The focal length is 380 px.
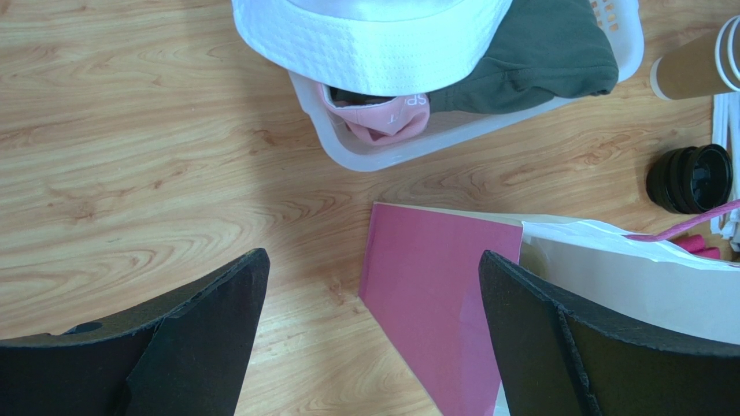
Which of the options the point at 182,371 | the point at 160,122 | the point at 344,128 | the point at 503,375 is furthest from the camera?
the point at 160,122

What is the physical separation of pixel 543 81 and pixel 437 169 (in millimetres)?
158

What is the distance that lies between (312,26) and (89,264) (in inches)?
12.07

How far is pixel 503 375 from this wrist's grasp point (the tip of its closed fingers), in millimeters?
61

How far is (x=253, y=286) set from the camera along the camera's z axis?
0.426ft

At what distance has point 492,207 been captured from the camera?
45.9 cm

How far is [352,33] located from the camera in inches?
10.09

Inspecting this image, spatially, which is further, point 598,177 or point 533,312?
point 598,177

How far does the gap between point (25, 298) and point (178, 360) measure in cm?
38.3

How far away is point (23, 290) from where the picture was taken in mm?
340

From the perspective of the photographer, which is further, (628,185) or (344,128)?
(628,185)

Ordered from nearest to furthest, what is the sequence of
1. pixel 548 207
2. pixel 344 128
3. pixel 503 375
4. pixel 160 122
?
1. pixel 503 375
2. pixel 344 128
3. pixel 160 122
4. pixel 548 207

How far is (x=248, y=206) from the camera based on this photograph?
388 mm

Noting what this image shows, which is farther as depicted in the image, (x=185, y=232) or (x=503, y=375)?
(x=185, y=232)

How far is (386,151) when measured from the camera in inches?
12.42

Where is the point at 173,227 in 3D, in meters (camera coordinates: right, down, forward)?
(-0.200, 0.016, 0.370)

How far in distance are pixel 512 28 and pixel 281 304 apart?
0.348 meters

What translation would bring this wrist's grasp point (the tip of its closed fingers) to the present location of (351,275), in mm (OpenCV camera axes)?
(-26, 52, 269)

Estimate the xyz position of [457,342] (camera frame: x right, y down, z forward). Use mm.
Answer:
(43, 69, 197)

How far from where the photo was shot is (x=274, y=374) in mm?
399

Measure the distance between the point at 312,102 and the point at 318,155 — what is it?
0.114 m

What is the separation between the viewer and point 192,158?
1.224 ft

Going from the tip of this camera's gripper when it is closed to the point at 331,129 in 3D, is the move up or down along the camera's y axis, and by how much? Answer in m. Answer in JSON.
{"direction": "up", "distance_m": 0.084}

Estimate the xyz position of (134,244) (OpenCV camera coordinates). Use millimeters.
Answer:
(-234, 32, 362)

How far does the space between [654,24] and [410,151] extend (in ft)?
1.497

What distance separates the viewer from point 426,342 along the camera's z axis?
9.10 inches

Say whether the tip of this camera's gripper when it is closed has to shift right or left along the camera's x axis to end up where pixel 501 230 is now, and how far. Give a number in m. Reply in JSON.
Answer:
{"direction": "right", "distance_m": 0.059}
